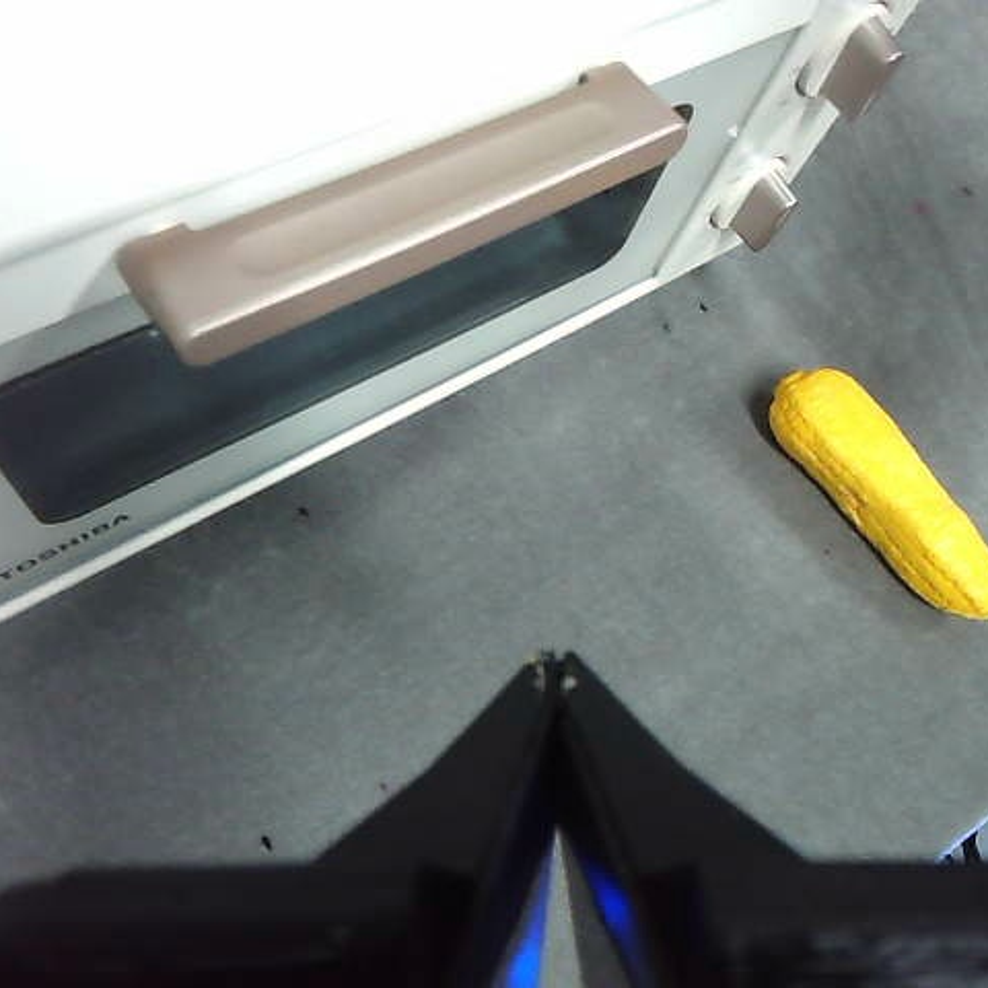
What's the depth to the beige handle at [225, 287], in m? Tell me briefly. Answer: Roughly 0.187 meters from the viewpoint.
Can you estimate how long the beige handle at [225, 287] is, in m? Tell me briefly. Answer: About 0.132 meters, I think.
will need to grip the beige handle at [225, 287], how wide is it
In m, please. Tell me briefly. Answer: Around 0.026 meters across.
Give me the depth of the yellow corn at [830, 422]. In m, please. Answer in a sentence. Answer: I'd estimate 0.413 meters.
